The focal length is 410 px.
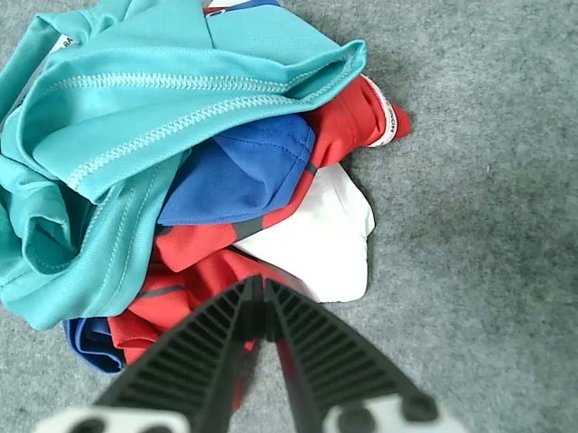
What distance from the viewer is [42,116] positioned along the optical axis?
0.19 m

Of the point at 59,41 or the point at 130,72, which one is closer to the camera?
the point at 130,72

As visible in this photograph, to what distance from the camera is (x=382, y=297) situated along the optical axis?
241mm

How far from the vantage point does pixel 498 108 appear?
9.50 inches

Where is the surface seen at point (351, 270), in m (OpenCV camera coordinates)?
(0.037, 0.030, 0.234)

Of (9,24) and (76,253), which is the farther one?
(9,24)

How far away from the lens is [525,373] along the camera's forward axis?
8.49 inches

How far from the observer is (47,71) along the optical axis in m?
0.18

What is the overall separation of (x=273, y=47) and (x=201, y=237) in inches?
3.92

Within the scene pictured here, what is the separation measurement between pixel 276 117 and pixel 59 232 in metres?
0.12

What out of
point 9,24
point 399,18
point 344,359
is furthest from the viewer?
point 9,24

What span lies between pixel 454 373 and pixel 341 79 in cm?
16.7

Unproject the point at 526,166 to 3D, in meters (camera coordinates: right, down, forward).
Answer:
(0.135, -0.029, 0.232)

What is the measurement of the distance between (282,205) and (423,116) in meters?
0.12

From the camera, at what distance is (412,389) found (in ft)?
0.26

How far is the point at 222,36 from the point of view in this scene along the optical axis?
0.682ft

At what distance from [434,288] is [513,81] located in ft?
0.43

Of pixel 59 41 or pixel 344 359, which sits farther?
pixel 59 41

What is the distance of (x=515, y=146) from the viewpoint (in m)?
0.23

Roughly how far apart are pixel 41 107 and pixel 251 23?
108mm

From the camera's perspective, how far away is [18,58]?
0.23 m

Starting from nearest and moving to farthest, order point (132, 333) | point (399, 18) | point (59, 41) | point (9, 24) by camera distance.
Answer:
1. point (132, 333)
2. point (59, 41)
3. point (399, 18)
4. point (9, 24)

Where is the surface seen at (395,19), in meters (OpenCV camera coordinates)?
(0.070, -0.130, 0.268)
